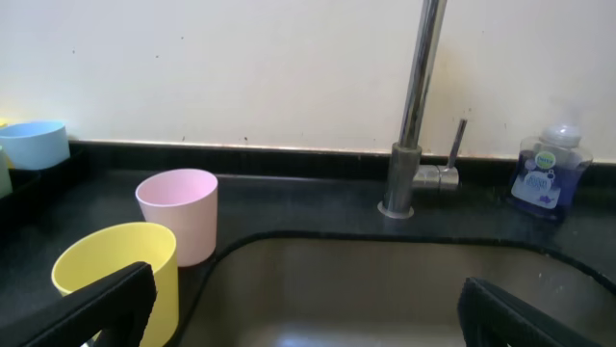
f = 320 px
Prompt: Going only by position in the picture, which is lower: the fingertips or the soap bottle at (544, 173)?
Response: the fingertips

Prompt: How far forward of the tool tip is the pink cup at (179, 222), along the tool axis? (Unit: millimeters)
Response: 164 mm

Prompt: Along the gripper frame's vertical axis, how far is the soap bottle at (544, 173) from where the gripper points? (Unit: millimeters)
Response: 119 mm down

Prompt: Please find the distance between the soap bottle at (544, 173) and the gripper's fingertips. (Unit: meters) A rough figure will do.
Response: 0.45 m

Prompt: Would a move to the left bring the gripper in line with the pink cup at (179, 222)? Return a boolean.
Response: true

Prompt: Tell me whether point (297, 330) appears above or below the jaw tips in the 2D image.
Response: below

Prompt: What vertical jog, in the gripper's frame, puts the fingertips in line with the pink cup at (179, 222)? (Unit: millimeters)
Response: 104 mm down

